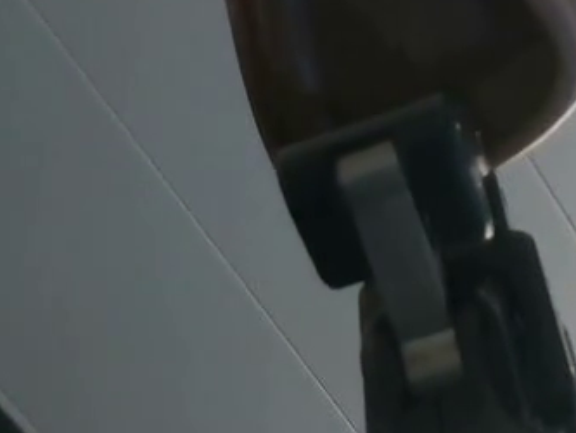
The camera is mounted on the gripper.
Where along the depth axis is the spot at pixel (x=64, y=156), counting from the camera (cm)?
134.5 centimetres
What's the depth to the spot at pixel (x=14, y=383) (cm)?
145.9 centimetres
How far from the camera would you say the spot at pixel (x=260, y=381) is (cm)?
142.2 centimetres
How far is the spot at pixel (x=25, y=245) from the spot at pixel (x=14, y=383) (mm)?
207 millimetres
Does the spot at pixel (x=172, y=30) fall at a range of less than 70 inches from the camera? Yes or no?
yes
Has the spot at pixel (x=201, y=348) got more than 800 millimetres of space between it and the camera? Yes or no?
yes
